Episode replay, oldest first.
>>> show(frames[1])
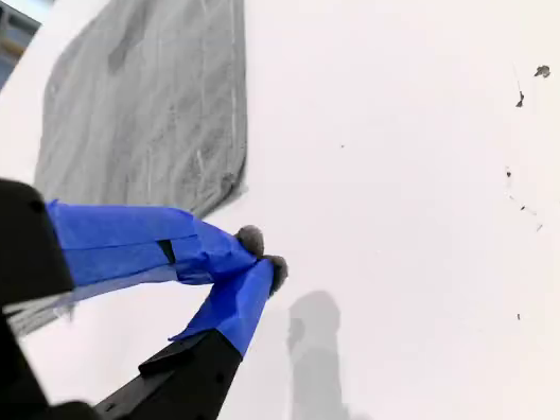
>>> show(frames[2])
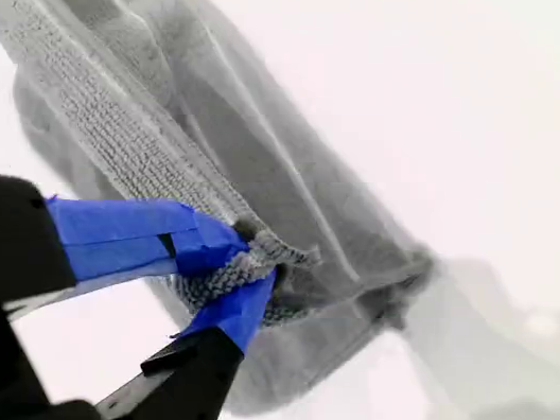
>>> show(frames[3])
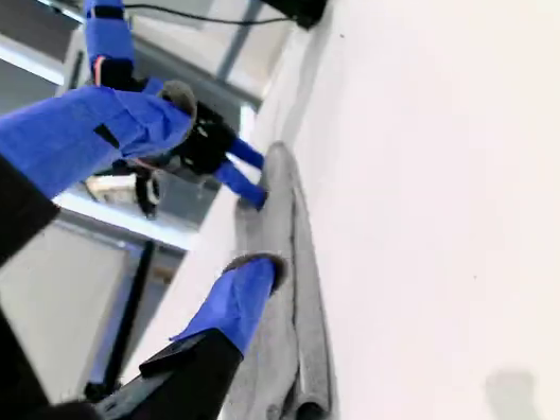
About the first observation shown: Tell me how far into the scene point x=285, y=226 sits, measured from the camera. 18.3 centimetres
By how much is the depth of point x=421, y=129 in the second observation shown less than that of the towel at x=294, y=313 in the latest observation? 13.3 centimetres
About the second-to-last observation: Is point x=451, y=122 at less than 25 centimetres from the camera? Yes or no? yes
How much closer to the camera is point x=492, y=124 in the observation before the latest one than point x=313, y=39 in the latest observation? 44.1 centimetres
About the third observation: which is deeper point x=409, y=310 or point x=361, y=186 point x=361, y=186
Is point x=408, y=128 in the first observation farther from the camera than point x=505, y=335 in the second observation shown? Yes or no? no
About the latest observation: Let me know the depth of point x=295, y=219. 39.0 centimetres
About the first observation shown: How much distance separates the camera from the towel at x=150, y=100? 30.5 centimetres
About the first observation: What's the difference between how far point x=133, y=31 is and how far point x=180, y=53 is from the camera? 7.0 centimetres
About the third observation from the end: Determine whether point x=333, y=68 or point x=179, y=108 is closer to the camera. point x=333, y=68
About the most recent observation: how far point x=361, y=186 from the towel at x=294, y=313 9.8 centimetres
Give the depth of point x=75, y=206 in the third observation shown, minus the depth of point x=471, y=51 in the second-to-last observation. 142.6 centimetres
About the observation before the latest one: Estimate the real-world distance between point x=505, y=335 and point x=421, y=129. 8.9 centimetres
